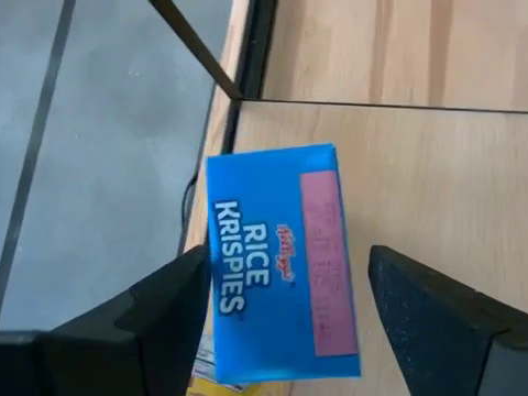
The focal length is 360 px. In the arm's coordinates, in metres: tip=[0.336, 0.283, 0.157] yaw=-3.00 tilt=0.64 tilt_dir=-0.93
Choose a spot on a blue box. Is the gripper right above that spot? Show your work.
Blue box: at (286, 339)
Where the gripper would land: (296, 263)
Gap right in the picture ≈ -0.001 m
Gap up in the picture ≈ -0.021 m
Picture right, in the arm's axes = (cos(yaw), sin(yaw)) = (cos(-3.00), sin(-3.00)) = (-0.990, -0.141)
Picture up, in the arm's axes = (-sin(yaw), cos(yaw)) = (0.141, -0.990)
Move = gap right * picture right + gap up * picture up = -0.001 * (-0.990, -0.141) + (-0.021) * (0.141, -0.990) = (-0.002, 0.021) m
New position = tip + move = (0.336, 0.283) + (-0.002, 0.021) = (0.334, 0.304) m
Distance to move = sqrt((-0.002)^2 + 0.021^2) = 0.021 m
Lined up (within 0.02 m)? 0.021 >= 0.02, so no
